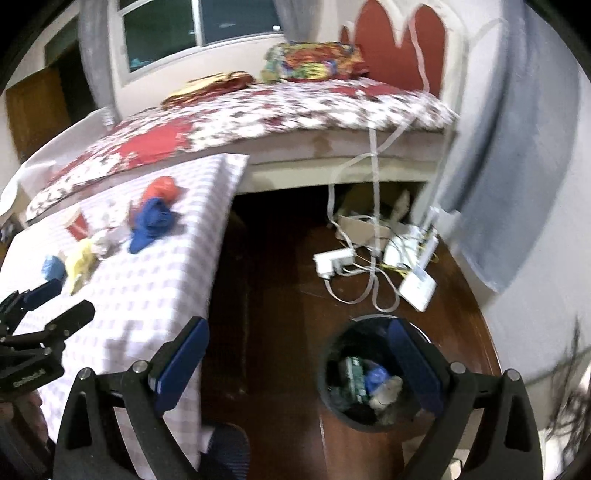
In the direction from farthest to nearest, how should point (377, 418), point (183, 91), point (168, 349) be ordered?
point (183, 91) > point (377, 418) > point (168, 349)

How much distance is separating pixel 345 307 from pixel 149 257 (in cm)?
58.5

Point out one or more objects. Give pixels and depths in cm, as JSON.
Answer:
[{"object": "bed", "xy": [259, 111], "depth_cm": 52.3}, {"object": "bin", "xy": [369, 417], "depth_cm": 44.0}, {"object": "dark floor", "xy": [266, 281], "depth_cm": 78.2}, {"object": "grey wad", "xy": [388, 395], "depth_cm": 45.4}, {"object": "green box", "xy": [353, 377], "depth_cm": 50.6}]

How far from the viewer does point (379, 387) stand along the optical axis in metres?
0.474

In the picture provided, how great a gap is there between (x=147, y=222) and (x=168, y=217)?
38mm

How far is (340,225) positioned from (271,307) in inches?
15.27

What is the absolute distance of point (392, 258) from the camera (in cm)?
78.6

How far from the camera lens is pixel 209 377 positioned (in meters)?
0.487

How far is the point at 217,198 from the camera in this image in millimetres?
427

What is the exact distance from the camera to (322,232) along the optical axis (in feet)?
3.033

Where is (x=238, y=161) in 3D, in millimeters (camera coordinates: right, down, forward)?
(-156, -239, 538)

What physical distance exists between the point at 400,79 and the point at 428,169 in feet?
1.460

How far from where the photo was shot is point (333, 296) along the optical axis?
2.399ft

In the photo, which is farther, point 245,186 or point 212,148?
point 245,186

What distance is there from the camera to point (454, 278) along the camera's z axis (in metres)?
0.694

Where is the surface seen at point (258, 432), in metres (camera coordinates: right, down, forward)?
(-0.107, 0.477, 0.464)

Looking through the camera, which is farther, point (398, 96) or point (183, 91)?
point (183, 91)

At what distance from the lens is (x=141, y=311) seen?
23.4cm
